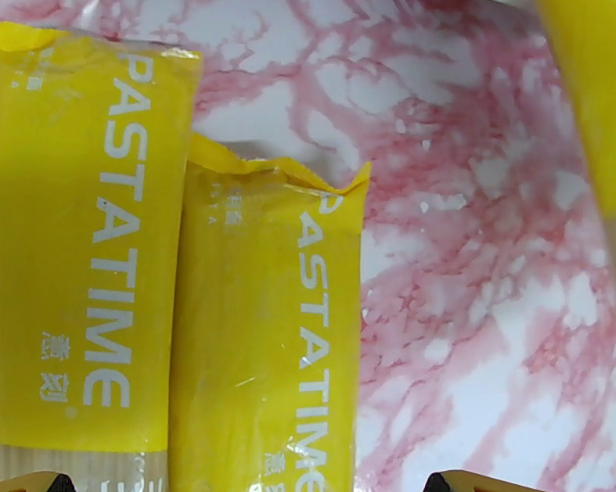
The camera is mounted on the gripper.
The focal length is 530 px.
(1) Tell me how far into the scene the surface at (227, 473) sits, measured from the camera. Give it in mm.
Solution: 173 mm
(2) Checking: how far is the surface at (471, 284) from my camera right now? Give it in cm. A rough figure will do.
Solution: 29 cm
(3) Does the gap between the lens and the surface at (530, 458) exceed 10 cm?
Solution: yes
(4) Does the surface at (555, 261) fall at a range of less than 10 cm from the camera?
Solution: no
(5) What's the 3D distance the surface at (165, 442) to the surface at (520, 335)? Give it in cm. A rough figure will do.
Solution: 23 cm
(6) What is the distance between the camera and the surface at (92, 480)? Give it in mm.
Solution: 148 mm
